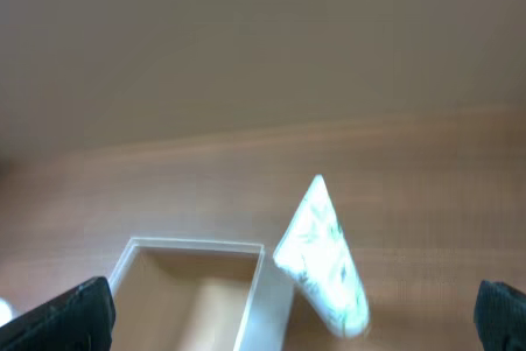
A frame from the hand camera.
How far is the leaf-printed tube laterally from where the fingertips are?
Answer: right: 0.5 cm
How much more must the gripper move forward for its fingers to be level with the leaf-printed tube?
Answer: around 16.2 cm
